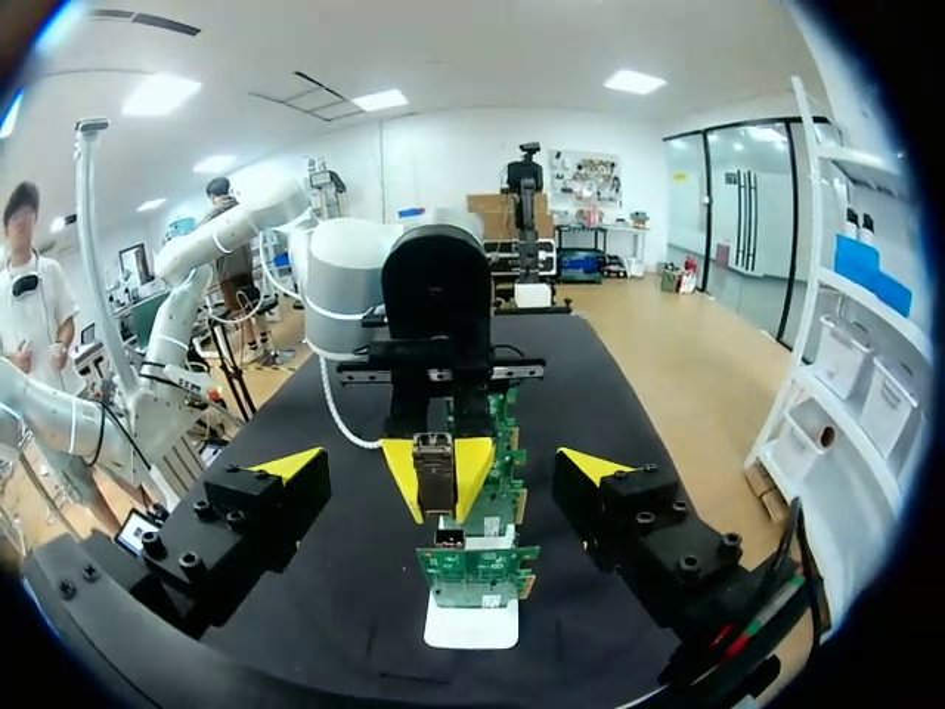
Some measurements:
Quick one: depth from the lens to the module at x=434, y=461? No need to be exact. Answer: 11 centimetres
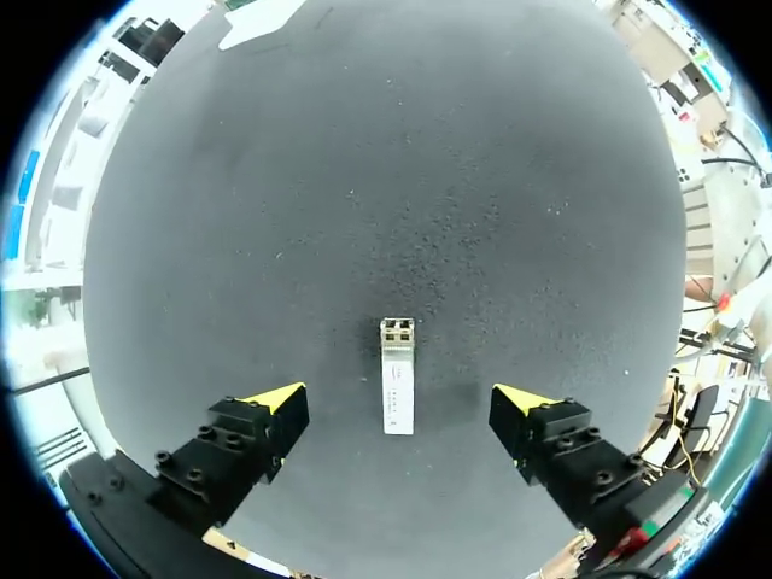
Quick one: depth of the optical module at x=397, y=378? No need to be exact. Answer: 10 centimetres
